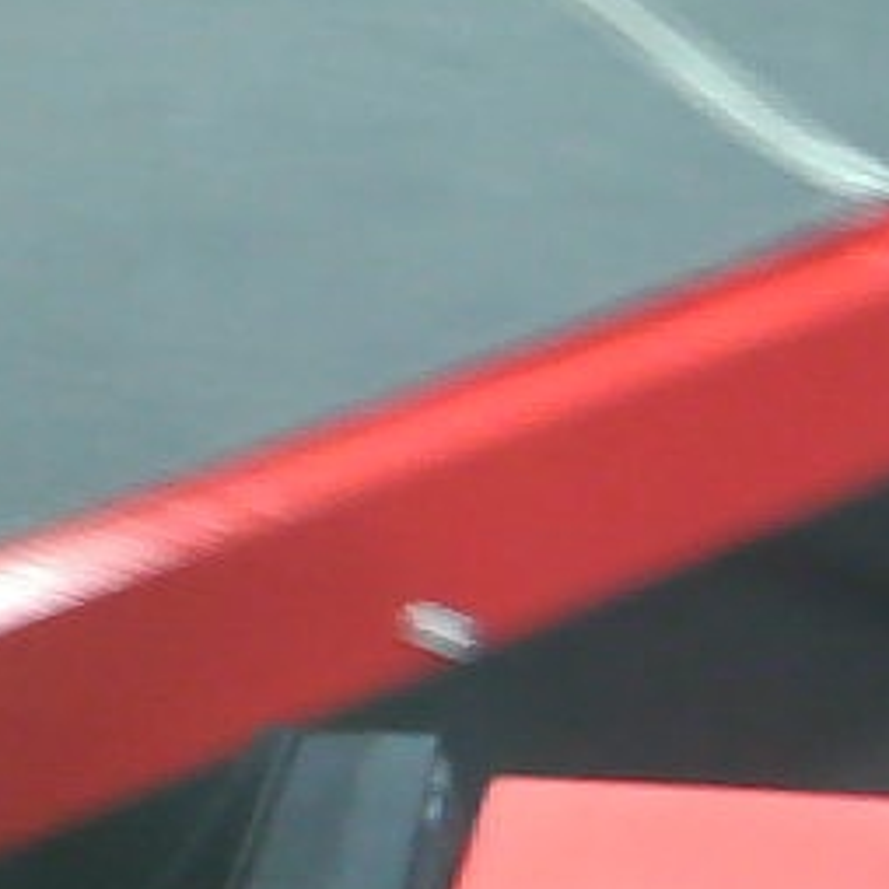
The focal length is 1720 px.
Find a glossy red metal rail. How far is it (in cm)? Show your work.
Location: (635, 467)
Endpoints: (637, 311), (734, 543)
Apparent span = sqrt((734 - 637)**2 + (543 - 311)**2) = 251 px
Real span ~ 9.7 cm
Depth = focal length * real span / apparent span = 1720 * 9.7 / 251 = 66.5 cm
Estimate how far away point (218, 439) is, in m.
0.581
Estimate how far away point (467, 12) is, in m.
0.846
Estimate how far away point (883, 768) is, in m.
1.420
